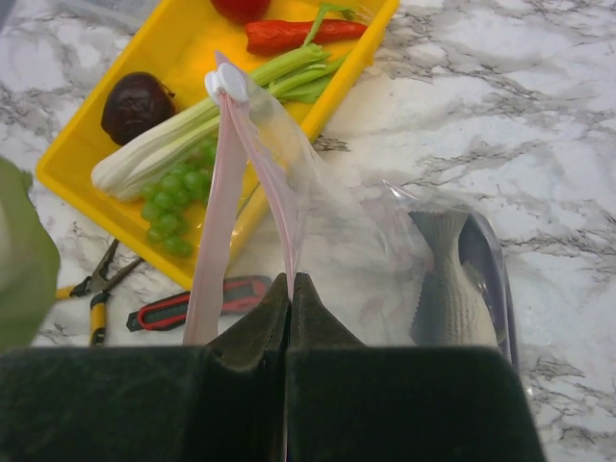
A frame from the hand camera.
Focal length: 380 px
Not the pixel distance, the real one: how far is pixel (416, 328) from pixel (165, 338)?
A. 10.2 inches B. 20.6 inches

A

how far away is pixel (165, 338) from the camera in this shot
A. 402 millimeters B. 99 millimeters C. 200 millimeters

A

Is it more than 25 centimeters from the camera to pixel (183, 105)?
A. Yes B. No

A

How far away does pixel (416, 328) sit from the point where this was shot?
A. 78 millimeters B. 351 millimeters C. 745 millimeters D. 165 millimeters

B

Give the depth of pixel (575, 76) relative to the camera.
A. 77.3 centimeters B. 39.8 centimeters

B

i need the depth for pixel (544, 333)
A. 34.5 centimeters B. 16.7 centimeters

A

